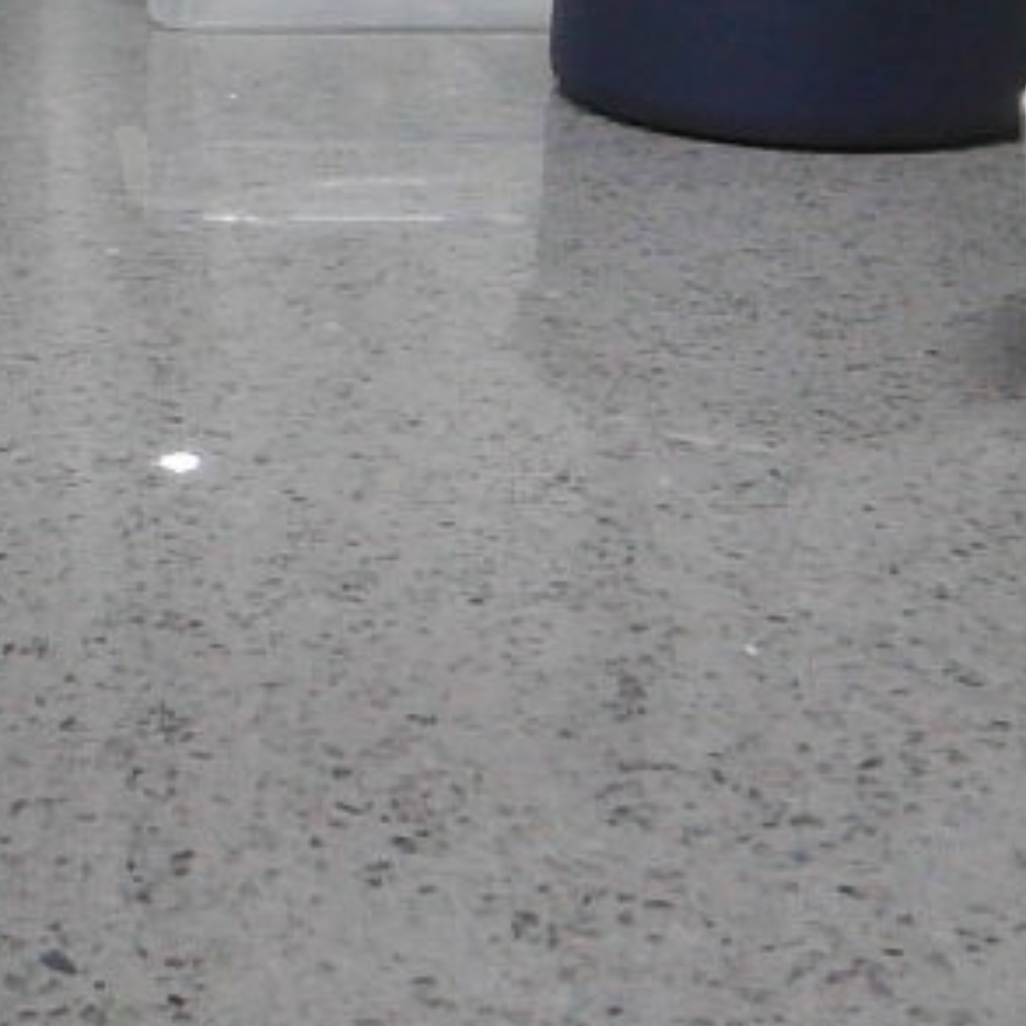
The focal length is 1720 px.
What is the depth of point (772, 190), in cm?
49.6
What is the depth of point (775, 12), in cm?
48.3
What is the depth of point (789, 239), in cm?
50.3
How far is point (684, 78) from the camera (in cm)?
50.0
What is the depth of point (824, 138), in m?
0.491
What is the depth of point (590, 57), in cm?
52.8
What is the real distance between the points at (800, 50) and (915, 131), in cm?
4.3
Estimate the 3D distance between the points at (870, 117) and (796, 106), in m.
0.021
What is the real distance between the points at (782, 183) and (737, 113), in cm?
2.4
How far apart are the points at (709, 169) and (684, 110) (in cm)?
1.9
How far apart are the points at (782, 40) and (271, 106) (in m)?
0.226
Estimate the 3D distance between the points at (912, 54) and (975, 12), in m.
0.021
